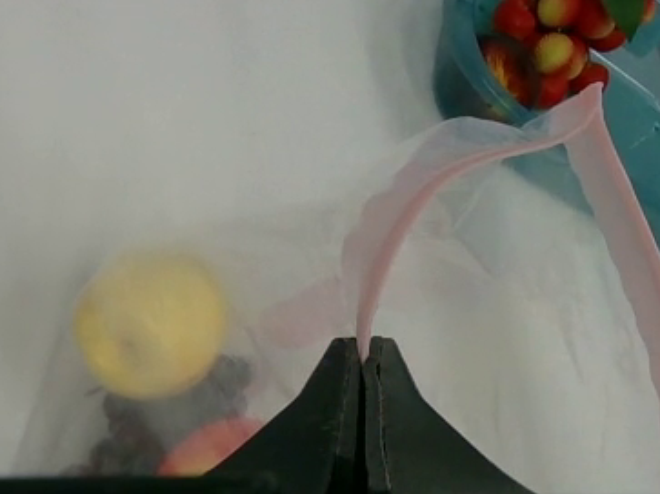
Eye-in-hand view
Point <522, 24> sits 61.9 centimetres from the camera.
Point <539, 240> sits 61.3 centimetres from the camera.
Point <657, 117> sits 75.5 centimetres from the camera.
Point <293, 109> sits 53.9 centimetres from the camera.
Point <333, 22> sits 58.9 centimetres from the camera.
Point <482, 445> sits 50.7 centimetres from the camera.
